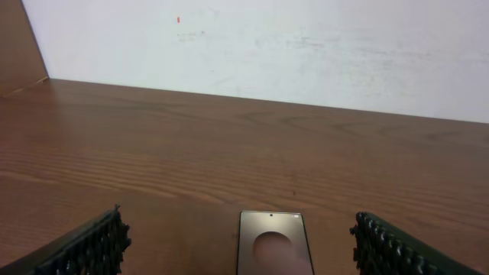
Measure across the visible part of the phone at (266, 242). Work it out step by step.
Actual size ~ 7.7 cm
Endpoints: (238, 242), (307, 242)
Apparent size = 307 - 238 = 69 px
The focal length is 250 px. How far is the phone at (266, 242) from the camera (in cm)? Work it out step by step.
Depth = focal length * actual size / apparent size = 250 * 7.7 / 69 = 27.9 cm
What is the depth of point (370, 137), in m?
0.49
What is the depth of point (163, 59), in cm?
57.6
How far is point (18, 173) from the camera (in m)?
0.33
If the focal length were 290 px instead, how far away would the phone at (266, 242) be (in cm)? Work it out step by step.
Depth = focal length * actual size / apparent size = 290 * 7.7 / 69 = 32.4 cm
